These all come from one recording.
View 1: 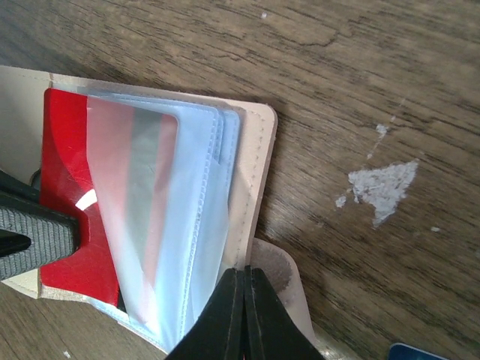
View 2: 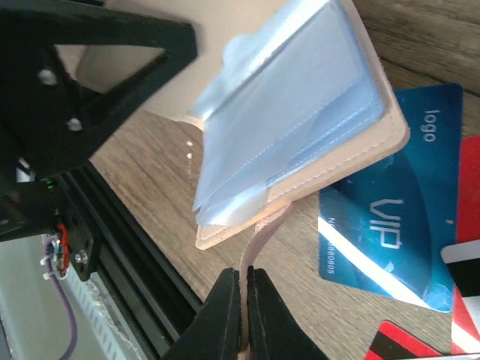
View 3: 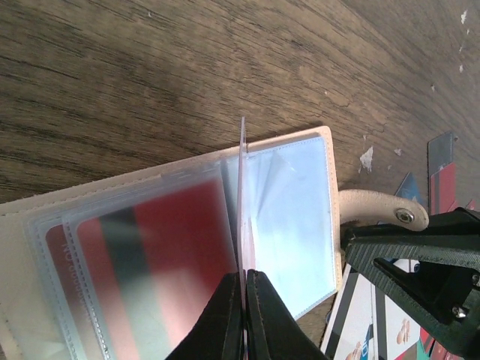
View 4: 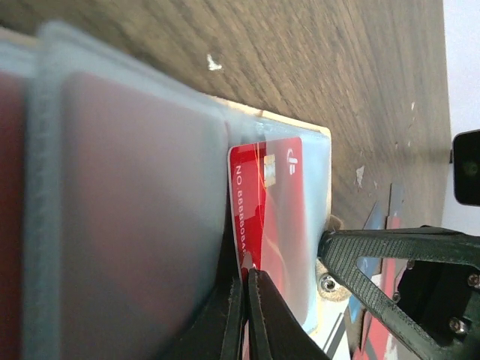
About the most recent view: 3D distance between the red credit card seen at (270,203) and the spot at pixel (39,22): 8 centimetres.
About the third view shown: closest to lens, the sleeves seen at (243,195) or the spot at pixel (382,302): The sleeves seen at (243,195).
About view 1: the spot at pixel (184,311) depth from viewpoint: 11 centimetres.
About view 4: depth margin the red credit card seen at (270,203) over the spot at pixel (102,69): 4 centimetres.
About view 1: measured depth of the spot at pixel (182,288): 10 centimetres.
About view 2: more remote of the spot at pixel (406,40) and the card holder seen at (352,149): The spot at pixel (406,40).
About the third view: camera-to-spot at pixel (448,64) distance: 26 centimetres.
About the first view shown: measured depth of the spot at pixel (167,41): 10 centimetres.
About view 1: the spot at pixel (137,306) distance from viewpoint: 11 centimetres.
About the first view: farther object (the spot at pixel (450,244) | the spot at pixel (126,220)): The spot at pixel (126,220).
